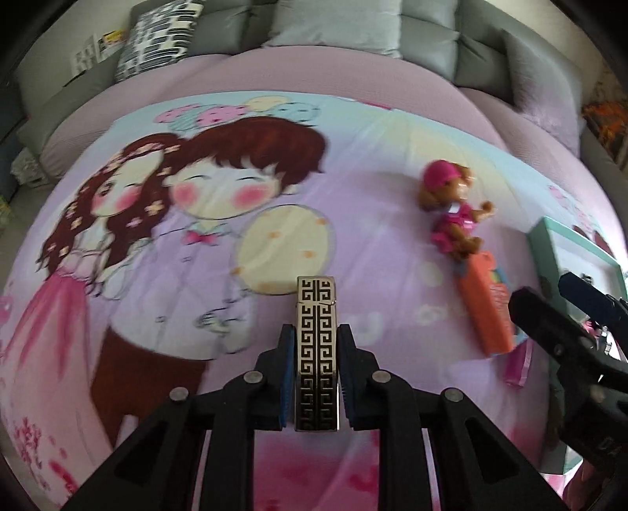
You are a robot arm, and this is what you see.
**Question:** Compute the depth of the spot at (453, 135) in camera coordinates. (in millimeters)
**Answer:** around 242 mm

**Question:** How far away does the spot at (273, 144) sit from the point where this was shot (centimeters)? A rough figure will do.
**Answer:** around 19 cm

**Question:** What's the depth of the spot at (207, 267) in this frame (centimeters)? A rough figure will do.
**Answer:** around 14 cm

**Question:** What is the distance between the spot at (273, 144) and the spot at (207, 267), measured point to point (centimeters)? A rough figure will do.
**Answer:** around 13 cm

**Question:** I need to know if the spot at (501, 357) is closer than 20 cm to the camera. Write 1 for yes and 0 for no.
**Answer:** 1

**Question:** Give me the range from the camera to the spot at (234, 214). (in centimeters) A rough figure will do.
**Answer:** around 16 cm

